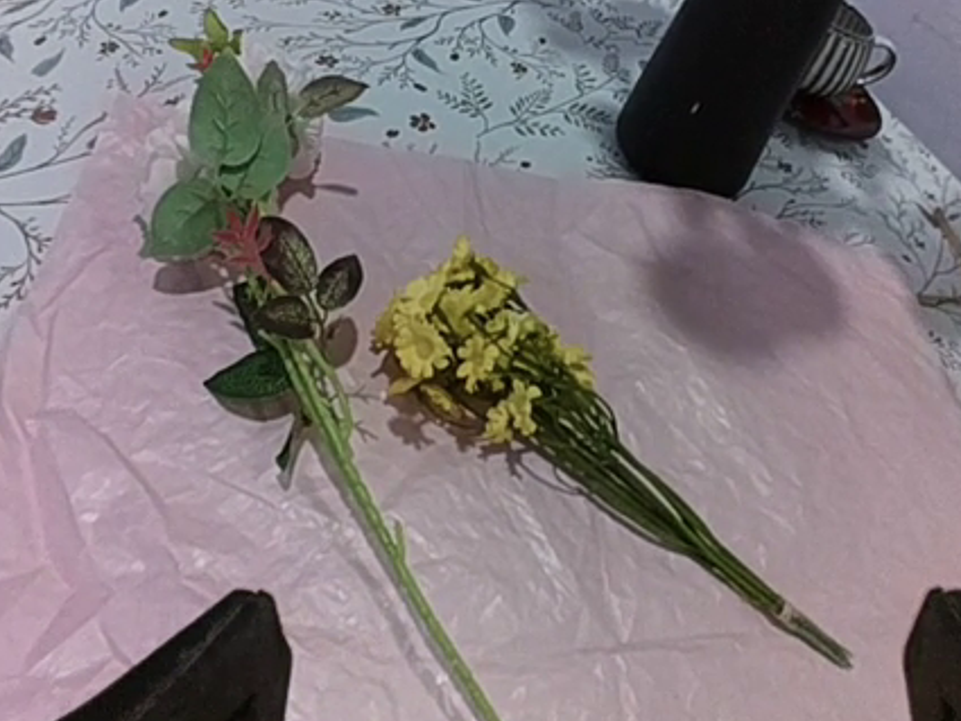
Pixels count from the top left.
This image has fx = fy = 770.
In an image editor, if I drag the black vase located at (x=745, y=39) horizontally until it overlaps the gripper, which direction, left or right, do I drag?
left
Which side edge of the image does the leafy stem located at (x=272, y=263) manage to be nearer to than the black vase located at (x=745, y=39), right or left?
left
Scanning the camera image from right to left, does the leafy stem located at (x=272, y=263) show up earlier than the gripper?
no
